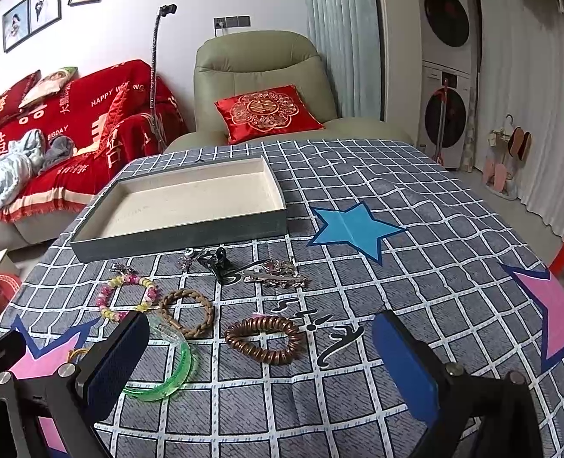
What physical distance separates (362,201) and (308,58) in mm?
1345

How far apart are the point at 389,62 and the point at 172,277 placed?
142.1 centimetres

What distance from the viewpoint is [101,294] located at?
0.231m

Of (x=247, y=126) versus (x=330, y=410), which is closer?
(x=330, y=410)

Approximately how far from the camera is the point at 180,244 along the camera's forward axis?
0.298 metres

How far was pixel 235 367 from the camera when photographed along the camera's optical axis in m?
0.179

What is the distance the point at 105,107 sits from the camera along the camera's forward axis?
128.2 centimetres

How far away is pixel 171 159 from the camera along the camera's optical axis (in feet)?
2.001

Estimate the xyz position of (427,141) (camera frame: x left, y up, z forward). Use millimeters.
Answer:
(-1096, 648, 1682)

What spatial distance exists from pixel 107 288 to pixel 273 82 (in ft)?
4.463

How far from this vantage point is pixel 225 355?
0.189 meters

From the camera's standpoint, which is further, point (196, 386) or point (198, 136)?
point (198, 136)

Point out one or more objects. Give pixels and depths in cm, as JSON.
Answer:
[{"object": "tray", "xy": [181, 241], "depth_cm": 29.7}]

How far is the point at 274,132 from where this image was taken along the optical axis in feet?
3.399

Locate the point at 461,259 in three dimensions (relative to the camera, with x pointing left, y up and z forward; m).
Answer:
(-0.220, -0.034, 0.268)

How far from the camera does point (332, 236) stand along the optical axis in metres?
0.316

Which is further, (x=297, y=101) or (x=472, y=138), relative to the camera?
(x=472, y=138)

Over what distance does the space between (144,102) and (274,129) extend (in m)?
0.805
